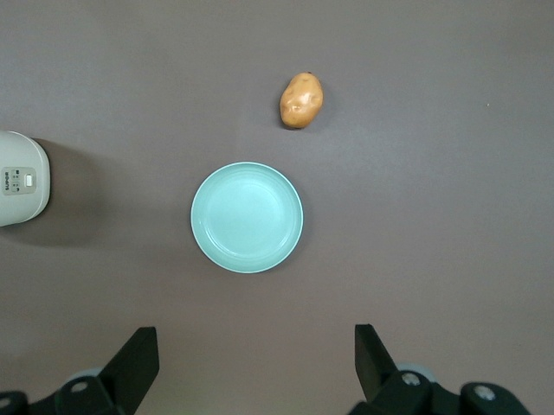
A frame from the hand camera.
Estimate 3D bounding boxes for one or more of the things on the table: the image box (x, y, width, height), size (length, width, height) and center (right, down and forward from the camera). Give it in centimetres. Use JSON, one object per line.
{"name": "turquoise plate", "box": [191, 162, 112, 111], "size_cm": [19.3, 19.3, 1.8], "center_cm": [-5.3, 1.9, 60.3]}

